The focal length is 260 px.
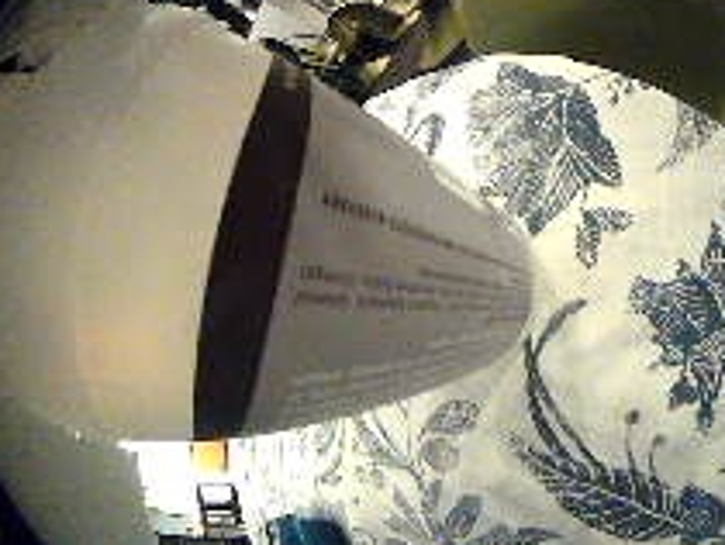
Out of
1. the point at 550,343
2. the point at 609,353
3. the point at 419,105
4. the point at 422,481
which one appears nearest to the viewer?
the point at 609,353

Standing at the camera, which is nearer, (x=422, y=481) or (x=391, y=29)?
(x=422, y=481)

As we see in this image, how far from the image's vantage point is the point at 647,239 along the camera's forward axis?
5.8 centimetres

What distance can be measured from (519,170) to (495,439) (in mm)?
132

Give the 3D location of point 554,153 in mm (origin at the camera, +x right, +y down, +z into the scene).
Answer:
(90, -57, 94)

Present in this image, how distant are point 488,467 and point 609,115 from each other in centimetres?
17.4

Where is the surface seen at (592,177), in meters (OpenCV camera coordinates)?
(0.096, -0.040, 0.078)

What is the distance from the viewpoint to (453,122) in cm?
15.7

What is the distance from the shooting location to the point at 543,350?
8.7cm

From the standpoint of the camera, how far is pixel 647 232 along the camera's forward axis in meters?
0.058

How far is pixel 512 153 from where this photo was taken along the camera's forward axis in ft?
0.376

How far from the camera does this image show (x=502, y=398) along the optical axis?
3.86 inches

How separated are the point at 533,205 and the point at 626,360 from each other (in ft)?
0.258

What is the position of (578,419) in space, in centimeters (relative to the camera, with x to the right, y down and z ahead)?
(7.7, 5.9, 6.9)

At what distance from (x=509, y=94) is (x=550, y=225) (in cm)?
9.5

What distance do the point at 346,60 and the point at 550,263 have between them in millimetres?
2980

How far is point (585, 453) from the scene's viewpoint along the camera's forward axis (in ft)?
0.205

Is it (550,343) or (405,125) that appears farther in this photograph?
(405,125)

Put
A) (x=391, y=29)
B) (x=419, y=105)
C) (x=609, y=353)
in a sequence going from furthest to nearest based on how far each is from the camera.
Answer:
(x=391, y=29) → (x=419, y=105) → (x=609, y=353)

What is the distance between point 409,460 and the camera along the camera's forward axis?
13.3 centimetres

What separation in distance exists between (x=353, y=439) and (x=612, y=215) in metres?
0.212

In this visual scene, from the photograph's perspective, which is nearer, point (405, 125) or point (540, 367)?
point (540, 367)

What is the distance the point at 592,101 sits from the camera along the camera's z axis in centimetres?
7.7
